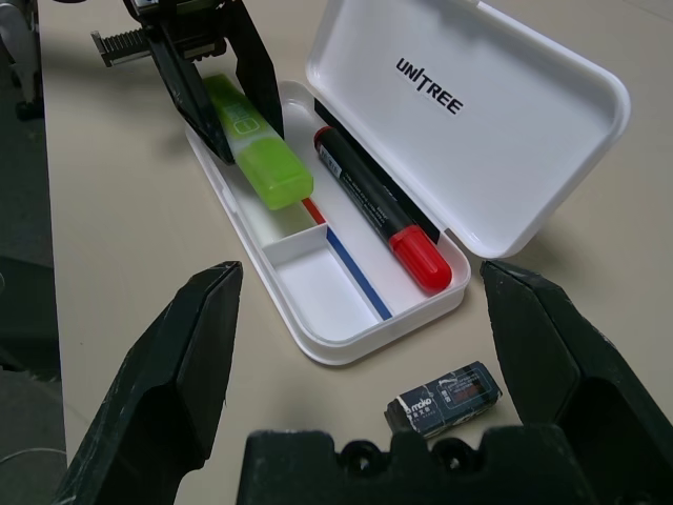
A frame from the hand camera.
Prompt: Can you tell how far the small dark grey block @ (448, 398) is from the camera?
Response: approx. 15.3 centimeters

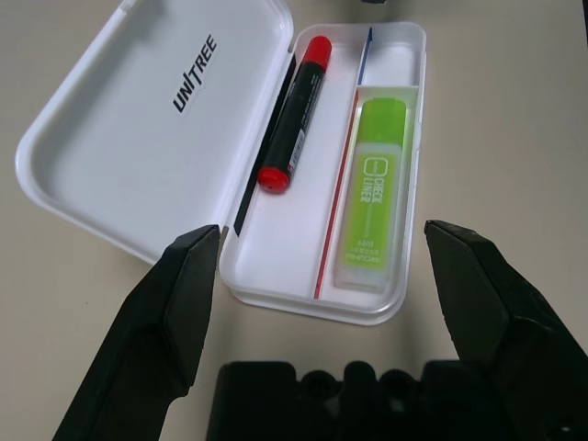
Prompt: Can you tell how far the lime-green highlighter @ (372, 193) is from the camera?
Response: approx. 17.9 centimeters

